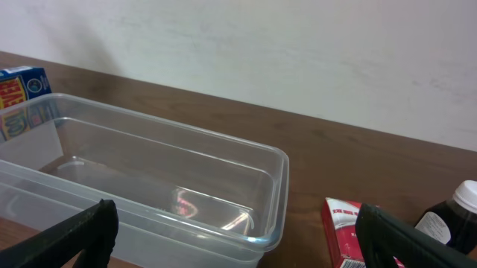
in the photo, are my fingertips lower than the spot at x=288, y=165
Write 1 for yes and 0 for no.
1
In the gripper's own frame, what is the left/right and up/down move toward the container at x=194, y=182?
left by 2.4 inches / down by 5.3 inches
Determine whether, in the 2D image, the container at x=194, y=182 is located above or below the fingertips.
above
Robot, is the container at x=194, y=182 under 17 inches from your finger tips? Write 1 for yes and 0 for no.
1
